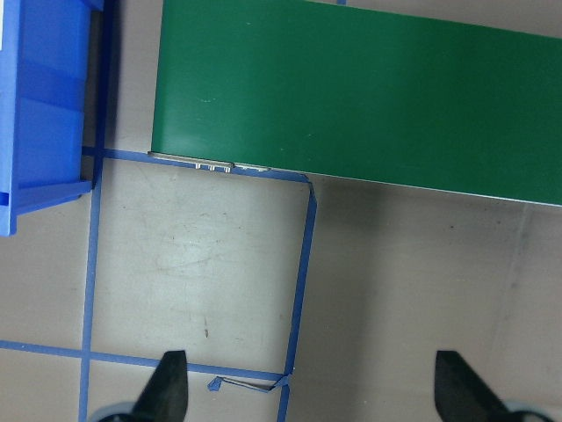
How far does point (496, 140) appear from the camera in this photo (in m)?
0.38

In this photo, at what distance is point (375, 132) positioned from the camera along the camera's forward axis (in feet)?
1.24

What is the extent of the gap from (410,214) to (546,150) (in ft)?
0.47

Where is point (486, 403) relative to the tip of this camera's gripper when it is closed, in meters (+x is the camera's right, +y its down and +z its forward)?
(0.044, -0.005, -0.049)

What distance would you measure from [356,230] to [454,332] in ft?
0.56

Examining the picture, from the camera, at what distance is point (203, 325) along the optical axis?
0.48 meters

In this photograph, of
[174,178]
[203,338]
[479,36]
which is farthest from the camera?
[203,338]

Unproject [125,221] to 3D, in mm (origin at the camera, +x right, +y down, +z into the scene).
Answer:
(-180, 12, 457)

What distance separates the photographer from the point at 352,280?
0.47 m

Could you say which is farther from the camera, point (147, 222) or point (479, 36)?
point (147, 222)

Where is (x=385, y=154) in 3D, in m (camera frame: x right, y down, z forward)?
(0.094, -0.052, 0.379)

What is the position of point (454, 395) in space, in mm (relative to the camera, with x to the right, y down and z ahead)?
(54, 59, 129)

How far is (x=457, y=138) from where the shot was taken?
37.9 cm

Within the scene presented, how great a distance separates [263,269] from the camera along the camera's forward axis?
46.7 cm

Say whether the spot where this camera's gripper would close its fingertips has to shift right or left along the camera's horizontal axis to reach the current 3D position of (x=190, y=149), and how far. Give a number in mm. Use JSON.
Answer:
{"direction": "left", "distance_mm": 98}

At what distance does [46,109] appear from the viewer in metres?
0.36

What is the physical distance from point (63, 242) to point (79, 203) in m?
0.05

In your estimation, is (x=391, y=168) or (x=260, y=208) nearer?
(x=391, y=168)

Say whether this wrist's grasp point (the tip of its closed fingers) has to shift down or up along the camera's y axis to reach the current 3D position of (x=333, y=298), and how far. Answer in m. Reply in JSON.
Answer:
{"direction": "down", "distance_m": 0.044}

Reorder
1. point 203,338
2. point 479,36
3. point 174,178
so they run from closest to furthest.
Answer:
point 479,36
point 174,178
point 203,338

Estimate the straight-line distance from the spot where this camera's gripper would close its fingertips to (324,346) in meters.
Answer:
0.34

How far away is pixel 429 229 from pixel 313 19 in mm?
257

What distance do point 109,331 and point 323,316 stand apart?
0.828ft

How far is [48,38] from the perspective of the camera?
1.148 ft

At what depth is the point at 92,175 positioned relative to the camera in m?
0.45

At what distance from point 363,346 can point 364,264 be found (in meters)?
0.10
